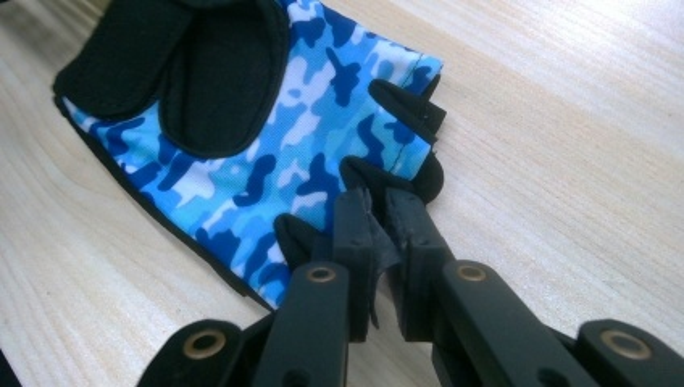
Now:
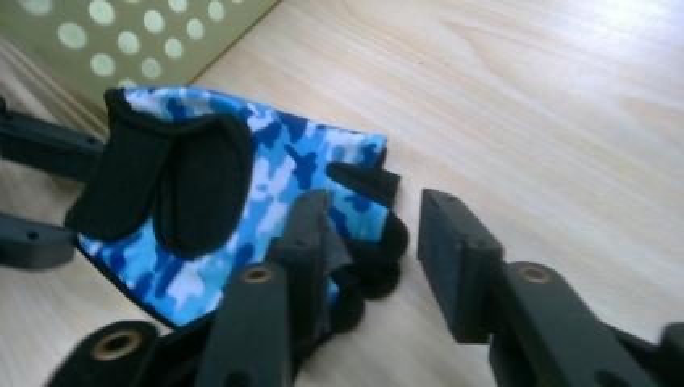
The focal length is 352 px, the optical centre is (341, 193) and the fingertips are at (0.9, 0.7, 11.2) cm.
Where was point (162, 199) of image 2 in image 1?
[171, 82]
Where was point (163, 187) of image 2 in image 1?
[174, 69]
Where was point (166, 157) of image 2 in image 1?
[184, 32]
